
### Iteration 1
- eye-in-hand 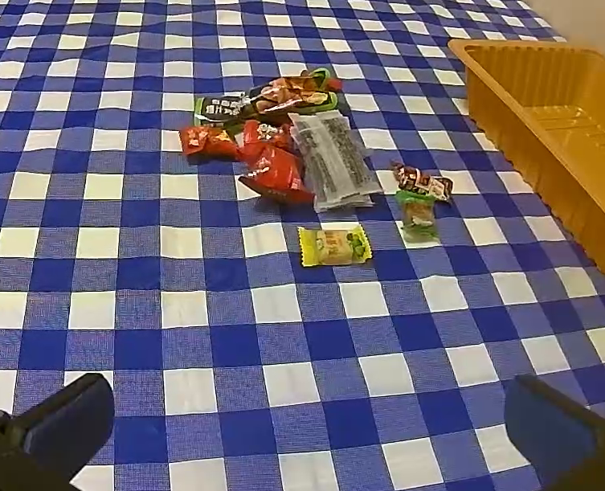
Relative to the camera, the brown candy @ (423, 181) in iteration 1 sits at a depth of 17.3 inches.

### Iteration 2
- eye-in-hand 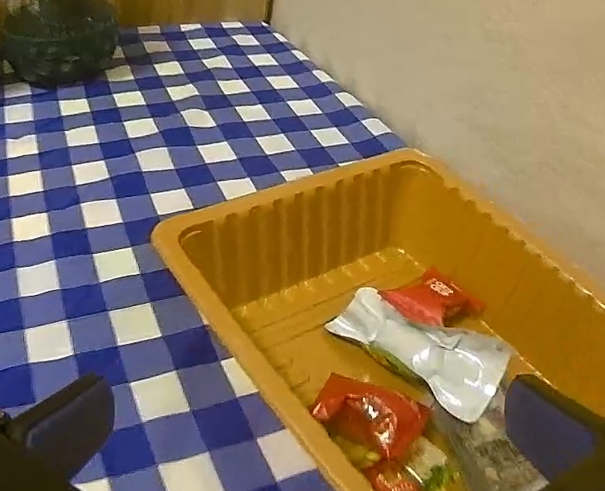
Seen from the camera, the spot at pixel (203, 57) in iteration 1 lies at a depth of 21.8 inches.
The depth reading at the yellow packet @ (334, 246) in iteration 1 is 15.1 inches.
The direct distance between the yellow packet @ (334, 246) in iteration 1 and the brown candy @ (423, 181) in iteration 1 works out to 4.0 inches.
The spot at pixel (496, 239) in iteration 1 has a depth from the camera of 16.7 inches.
